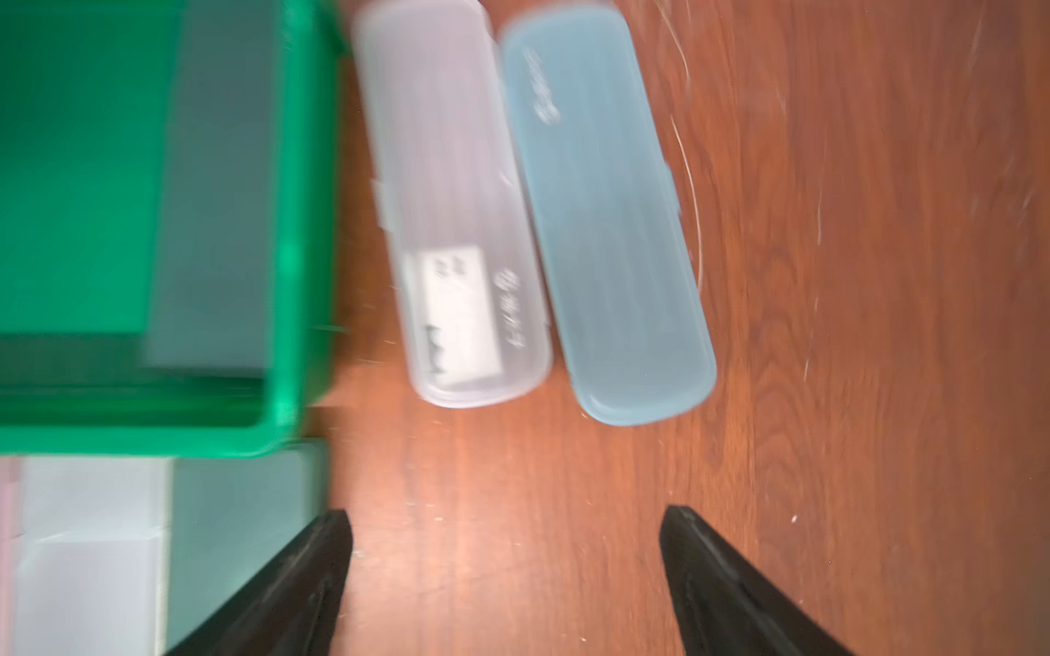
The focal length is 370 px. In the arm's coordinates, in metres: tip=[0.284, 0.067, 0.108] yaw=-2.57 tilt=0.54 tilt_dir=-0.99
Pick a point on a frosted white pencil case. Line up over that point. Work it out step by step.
Frosted white pencil case: pixel (449, 198)
Spot straight below the gripper: (514, 437)
Offset right in the image ≈ -0.036 m
Offset up in the image ≈ 0.125 m
Image right, in the arm's axes = (cos(yaw), sin(yaw)) = (cos(-2.57), sin(-2.57)) = (-0.841, -0.541)
Image up, in the arm's axes = (-sin(yaw), cos(yaw)) = (0.541, -0.841)
Move = offset right · image right + offset up · image up = -0.036 · (-0.841, -0.541) + 0.125 · (0.541, -0.841) = (0.098, -0.086) m
Goal = tip + move = (0.284, 0.067) + (0.098, -0.086) = (0.382, -0.019) m
Length of the move = √(0.098² + (-0.086)²) = 0.130 m
Already lined up (within 0.02 m)? 0.130 ≥ 0.02, so no
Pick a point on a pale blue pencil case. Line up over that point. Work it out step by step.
Pale blue pencil case: pixel (602, 215)
Spot straight below the gripper: (514, 437)
Offset right in the image ≈ 0.051 m
Offset up in the image ≈ 0.117 m
Image right, in the arm's axes = (cos(yaw), sin(yaw)) = (cos(-2.57), sin(-2.57)) = (-0.841, -0.541)
Image up, in the arm's axes = (-sin(yaw), cos(yaw)) = (0.541, -0.841)
Move = offset right · image right + offset up · image up = 0.051 · (-0.841, -0.541) + 0.117 · (0.541, -0.841) = (0.020, -0.126) m
Goal = tip + move = (0.284, 0.067) + (0.020, -0.126) = (0.304, -0.059) m
Length of the move = √(0.020² + (-0.126)²) = 0.128 m
Already lined up (within 0.02 m)? 0.128 ≥ 0.02, so no
